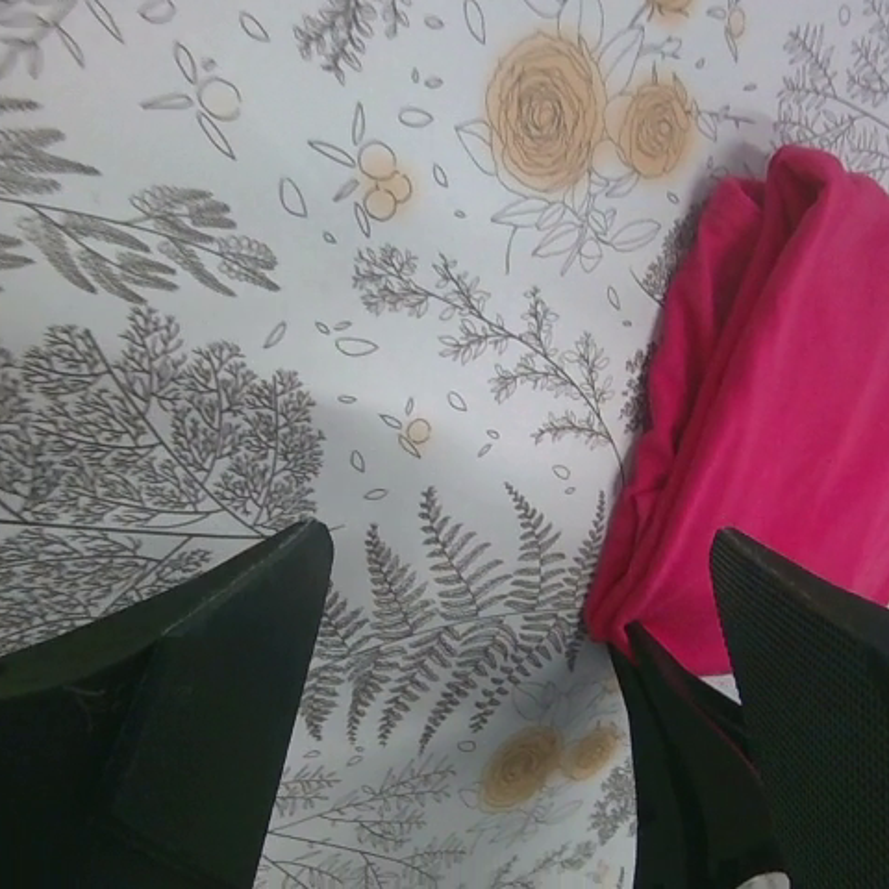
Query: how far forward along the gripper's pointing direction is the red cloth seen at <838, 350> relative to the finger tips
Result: 117 mm.
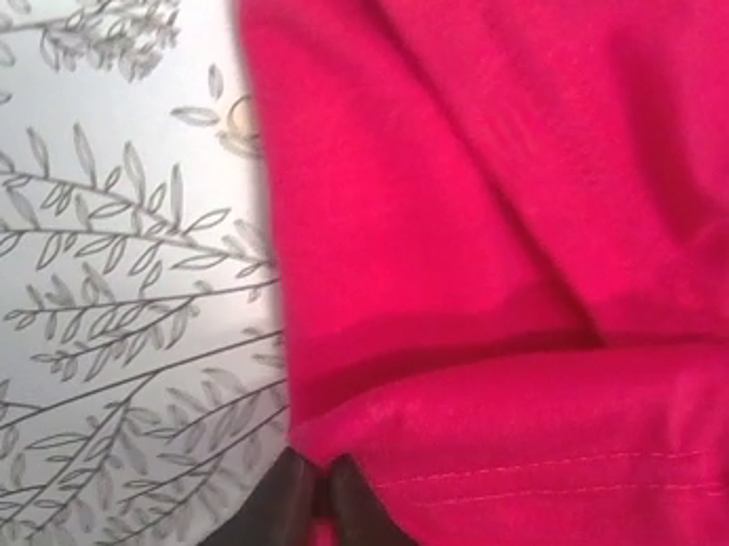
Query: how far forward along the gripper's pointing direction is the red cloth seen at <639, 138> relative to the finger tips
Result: 48 mm.
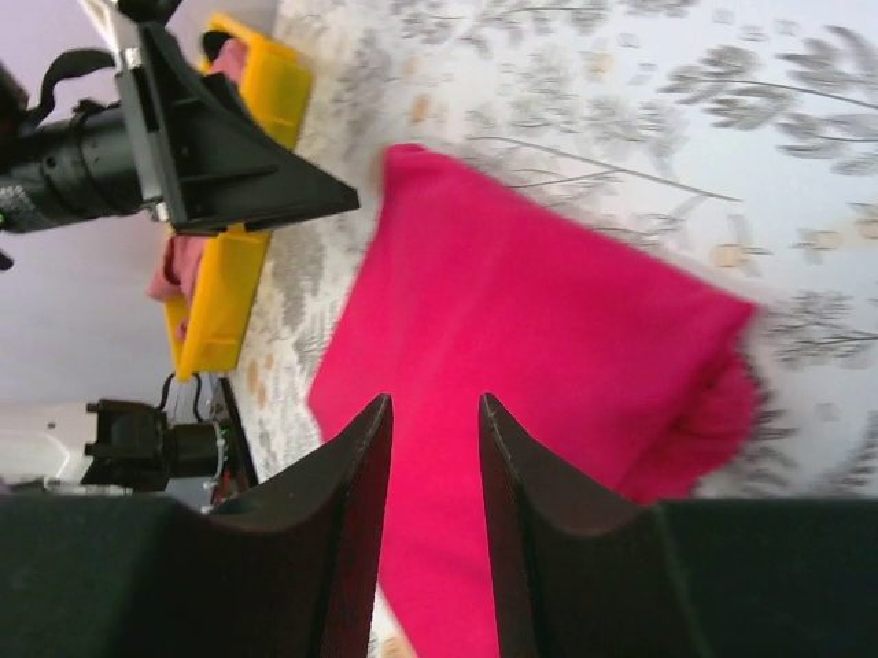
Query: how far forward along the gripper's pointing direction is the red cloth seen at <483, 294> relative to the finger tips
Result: 89 mm.
